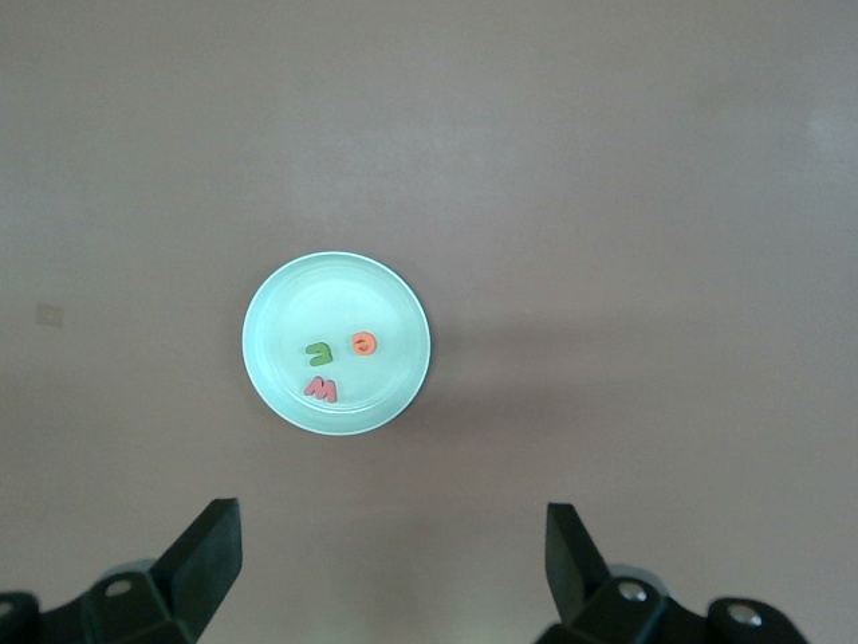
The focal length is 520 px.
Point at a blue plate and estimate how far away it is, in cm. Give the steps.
Position in the image: (335, 341)
Edge pixels: (243, 344), (429, 344)
Size in the image = 429 - 243 = 186 px
True size ~ 19.7 cm
Depth = focal length * true size / size in the image = 520 * 19.7 / 186 = 55.1 cm
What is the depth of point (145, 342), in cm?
57.3
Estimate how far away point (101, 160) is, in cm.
54.0
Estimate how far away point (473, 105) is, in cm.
52.9
